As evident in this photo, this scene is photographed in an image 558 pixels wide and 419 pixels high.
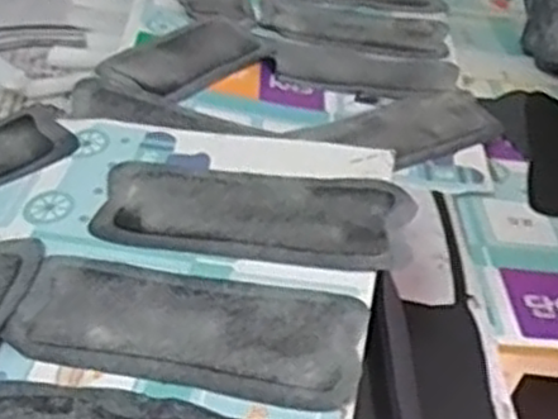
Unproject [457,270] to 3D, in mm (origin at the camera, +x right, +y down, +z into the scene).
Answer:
(153, 55, 785)

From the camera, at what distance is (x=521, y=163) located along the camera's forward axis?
37.52 inches

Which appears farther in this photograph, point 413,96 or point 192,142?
point 413,96

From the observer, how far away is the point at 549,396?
161.7 centimetres

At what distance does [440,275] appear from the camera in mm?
766

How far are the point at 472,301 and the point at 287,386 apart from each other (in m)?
0.285

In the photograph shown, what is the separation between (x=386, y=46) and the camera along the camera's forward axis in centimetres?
113.4

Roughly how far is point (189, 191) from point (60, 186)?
0.107 meters

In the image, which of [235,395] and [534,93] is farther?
[534,93]

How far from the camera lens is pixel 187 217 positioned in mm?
638

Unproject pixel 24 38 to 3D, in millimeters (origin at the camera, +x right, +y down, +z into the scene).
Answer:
(-309, -209, 1027)

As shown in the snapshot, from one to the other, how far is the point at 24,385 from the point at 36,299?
8.1cm

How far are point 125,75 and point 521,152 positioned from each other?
427 millimetres

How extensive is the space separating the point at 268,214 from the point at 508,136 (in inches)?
16.83

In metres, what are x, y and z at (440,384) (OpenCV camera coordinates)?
(0.120, 0.132, 0.659)

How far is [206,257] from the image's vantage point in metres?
0.605

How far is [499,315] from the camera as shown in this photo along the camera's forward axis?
0.748m

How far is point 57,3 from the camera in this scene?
3.680 feet

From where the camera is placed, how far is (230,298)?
57.1 centimetres

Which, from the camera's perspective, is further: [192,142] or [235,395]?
[192,142]

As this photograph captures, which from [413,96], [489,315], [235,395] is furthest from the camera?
[413,96]

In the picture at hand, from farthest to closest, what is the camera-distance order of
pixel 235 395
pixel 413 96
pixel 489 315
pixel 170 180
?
1. pixel 413 96
2. pixel 489 315
3. pixel 170 180
4. pixel 235 395

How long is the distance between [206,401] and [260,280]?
4.50 inches
